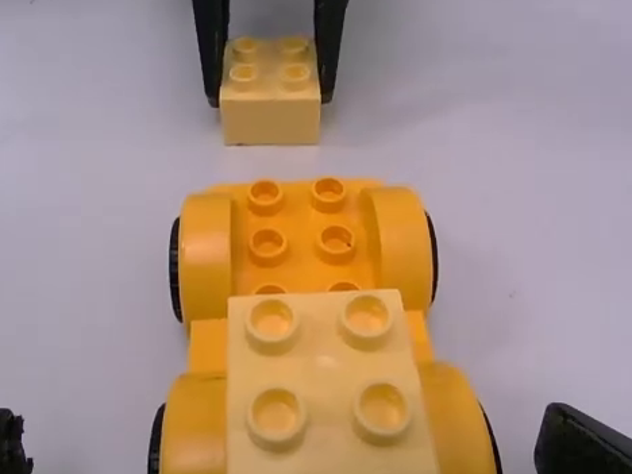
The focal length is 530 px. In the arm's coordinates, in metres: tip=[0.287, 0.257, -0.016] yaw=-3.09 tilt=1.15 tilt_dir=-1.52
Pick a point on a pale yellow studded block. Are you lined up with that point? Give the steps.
Pale yellow studded block: pixel (316, 366)
Going straight down, the gripper lands at: (281, 438)
Error right in the picture ~ 0.006 m
Error up in the picture ~ 0.008 m
Picture right, in the arm's axes = (cos(yaw), sin(yaw)) = (cos(-3.09), sin(-3.09)) = (-0.999, -0.052)
Picture up, in the arm's axes = (-sin(yaw), cos(yaw)) = (0.052, -0.999)
Move = error right * picture right + error up * picture up = 0.006 * (-0.999, -0.052) + 0.008 * (0.052, -0.999) = (-0.006, -0.008) m
Target = tip + move = (0.287, 0.257) + (-0.006, -0.008) = (0.281, 0.249) m
Distance to move = sqrt((-0.006)**2 + (-0.008)**2) = 0.010 m
Lined up (within 0.02 m)? 0.010 < 0.02, so yes
